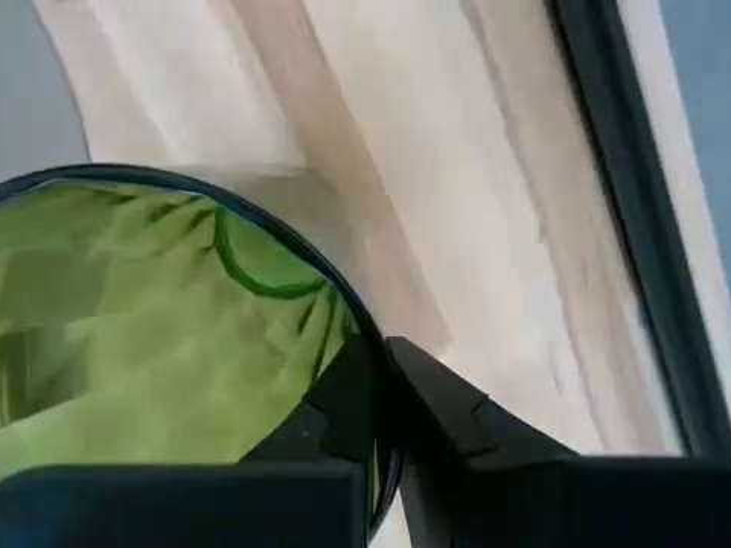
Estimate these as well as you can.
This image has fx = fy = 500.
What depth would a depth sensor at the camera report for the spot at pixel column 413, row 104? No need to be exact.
23 cm
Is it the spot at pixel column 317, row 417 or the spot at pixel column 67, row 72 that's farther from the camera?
the spot at pixel column 67, row 72
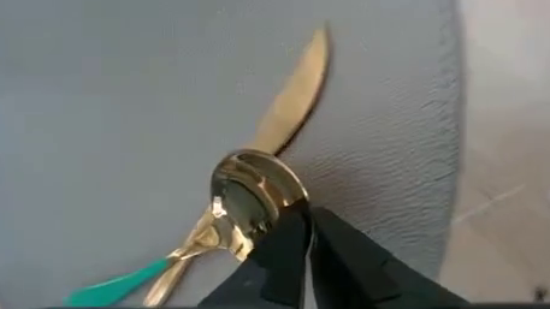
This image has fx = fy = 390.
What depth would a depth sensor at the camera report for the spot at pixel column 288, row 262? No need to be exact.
7 cm
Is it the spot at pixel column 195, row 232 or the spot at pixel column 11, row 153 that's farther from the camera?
the spot at pixel column 11, row 153
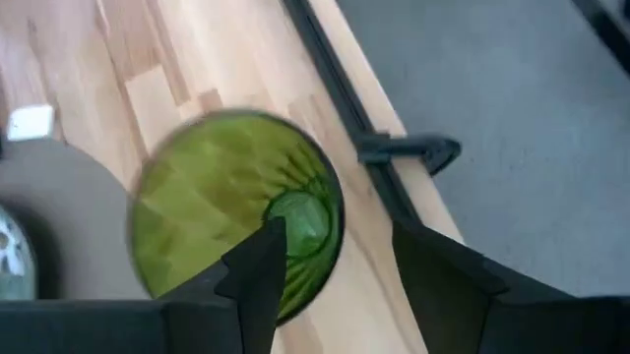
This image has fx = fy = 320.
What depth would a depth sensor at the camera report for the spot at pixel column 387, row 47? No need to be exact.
113 cm
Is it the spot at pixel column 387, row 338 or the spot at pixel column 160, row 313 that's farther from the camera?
the spot at pixel column 387, row 338
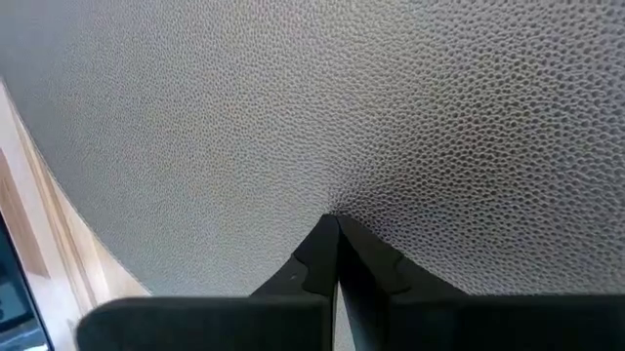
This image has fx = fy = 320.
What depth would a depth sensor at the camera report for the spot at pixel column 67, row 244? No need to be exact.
21 cm
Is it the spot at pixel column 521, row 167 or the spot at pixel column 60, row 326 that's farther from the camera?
the spot at pixel column 60, row 326
